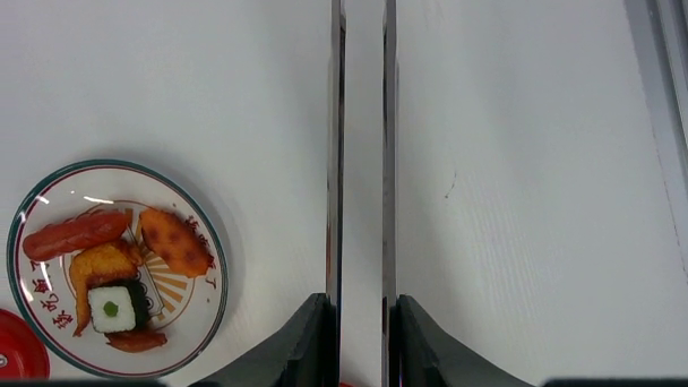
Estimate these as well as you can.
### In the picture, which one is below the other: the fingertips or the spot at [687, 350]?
In the picture, the spot at [687, 350] is below the fingertips.

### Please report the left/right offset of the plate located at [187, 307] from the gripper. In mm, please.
Something like 162 millimeters left.

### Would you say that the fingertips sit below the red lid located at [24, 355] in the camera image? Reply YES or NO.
NO.

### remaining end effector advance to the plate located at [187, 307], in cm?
Roughly 13.8 centimeters.

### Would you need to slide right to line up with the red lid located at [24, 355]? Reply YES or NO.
NO.

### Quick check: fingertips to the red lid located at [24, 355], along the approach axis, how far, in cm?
About 10.6 centimeters along the axis.

